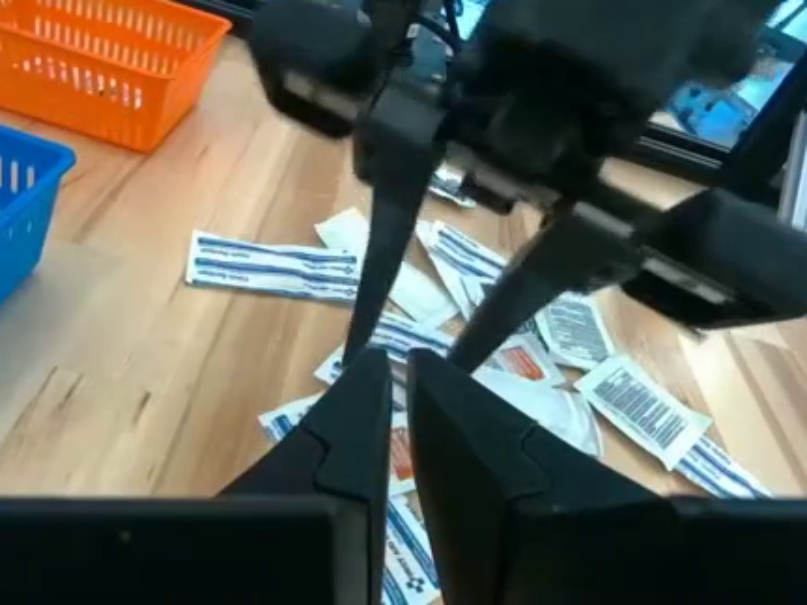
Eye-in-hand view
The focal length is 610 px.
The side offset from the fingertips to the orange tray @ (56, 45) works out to 16.5 cm to the left.
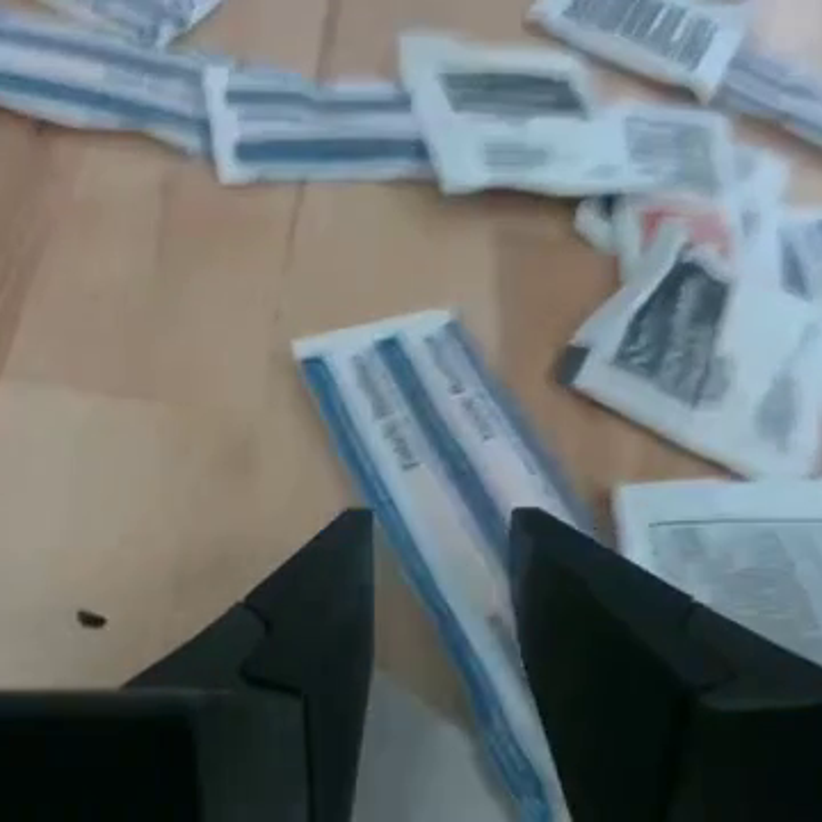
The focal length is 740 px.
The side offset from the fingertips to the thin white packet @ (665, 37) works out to 7.2 cm to the right.
